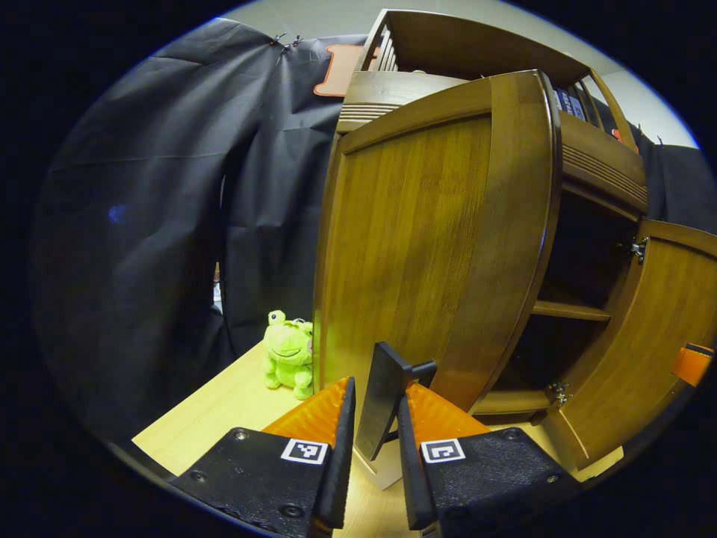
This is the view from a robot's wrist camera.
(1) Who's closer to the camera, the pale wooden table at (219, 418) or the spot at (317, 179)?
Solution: The pale wooden table at (219, 418)
